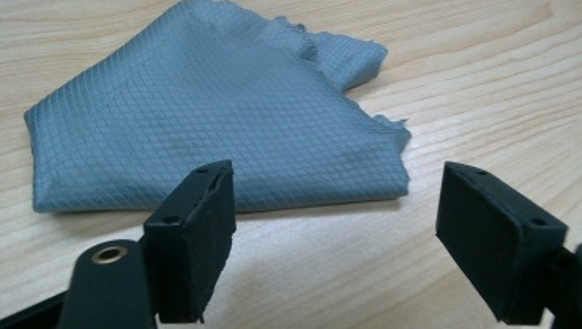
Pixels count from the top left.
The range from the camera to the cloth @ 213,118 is 13 cm.
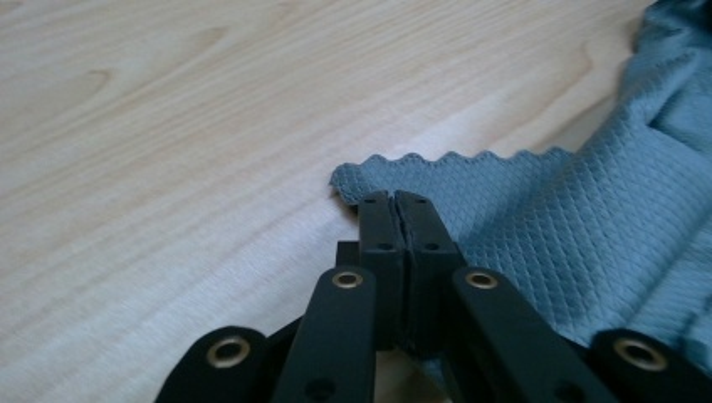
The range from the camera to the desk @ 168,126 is 13 cm.
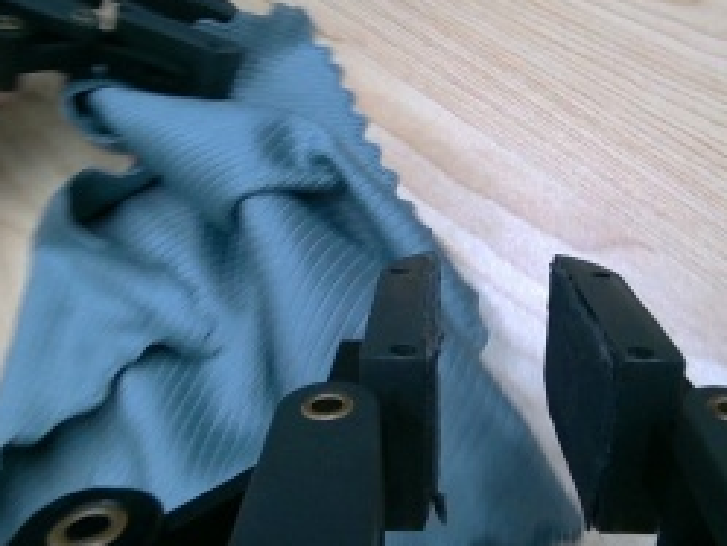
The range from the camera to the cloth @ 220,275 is 18 cm.
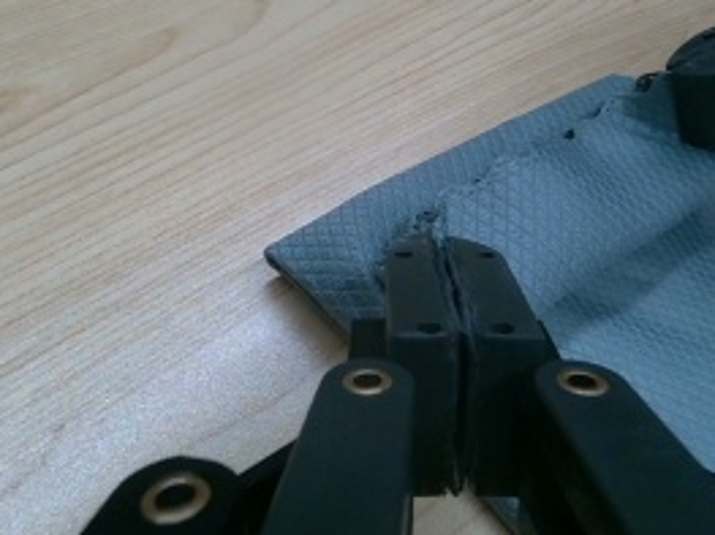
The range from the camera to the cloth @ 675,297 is 14 cm.
